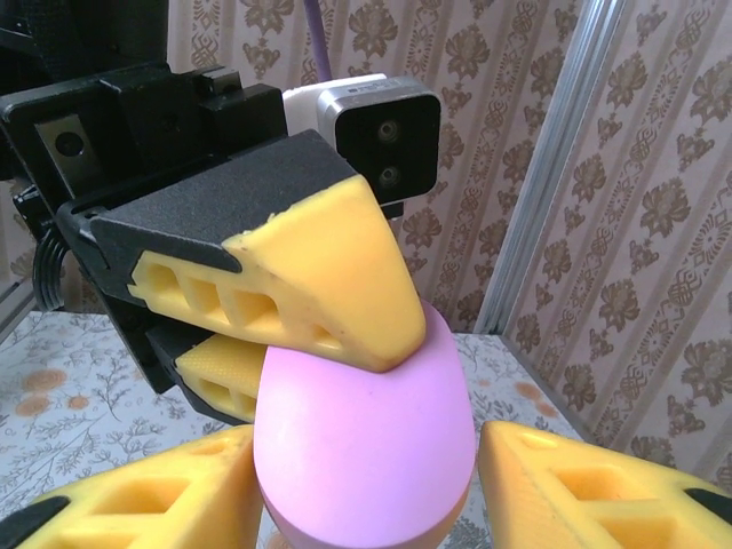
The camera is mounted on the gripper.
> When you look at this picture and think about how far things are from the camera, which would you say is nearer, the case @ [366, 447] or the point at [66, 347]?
The case @ [366, 447] is the nearer one.
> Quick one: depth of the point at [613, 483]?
I'd say 7.0 cm.
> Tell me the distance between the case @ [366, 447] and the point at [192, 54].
Somewhere around 62.9 cm.
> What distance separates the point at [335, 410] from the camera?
I'd estimate 8.0 cm.
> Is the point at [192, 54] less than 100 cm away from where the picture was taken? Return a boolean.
True
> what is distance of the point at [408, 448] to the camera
Approximately 7.5 cm.
